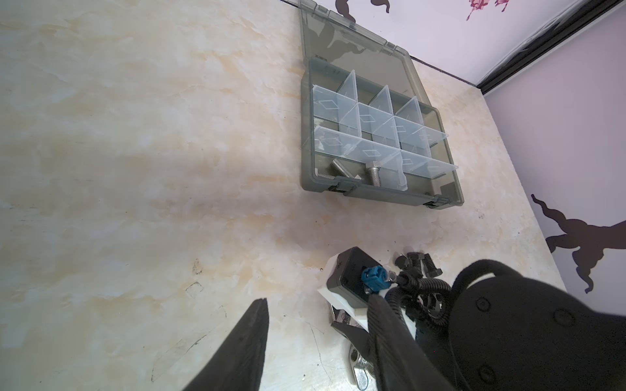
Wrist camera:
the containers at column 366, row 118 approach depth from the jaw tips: 315 millimeters
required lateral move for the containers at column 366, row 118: Right
